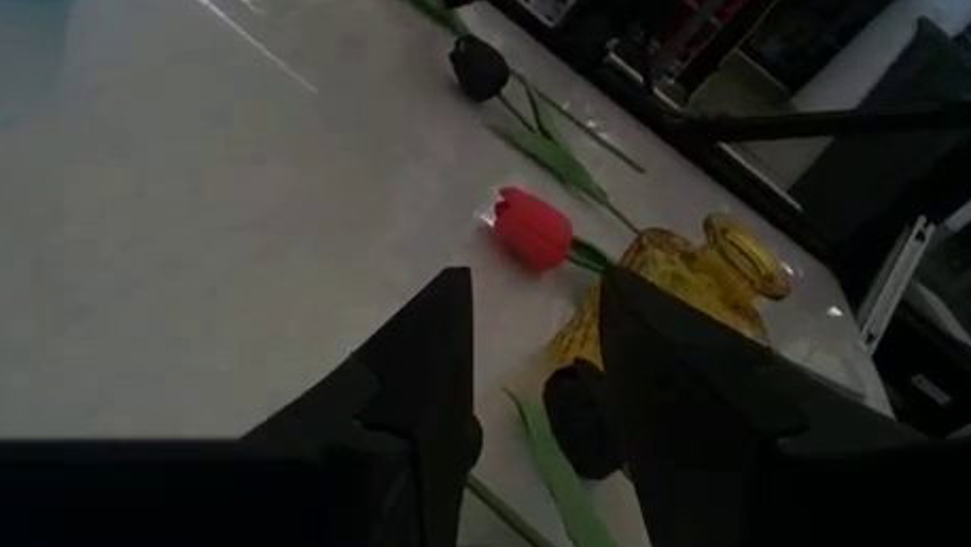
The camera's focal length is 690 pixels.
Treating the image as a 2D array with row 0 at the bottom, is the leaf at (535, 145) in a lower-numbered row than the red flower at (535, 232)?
no
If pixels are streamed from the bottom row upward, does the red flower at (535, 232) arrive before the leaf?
yes
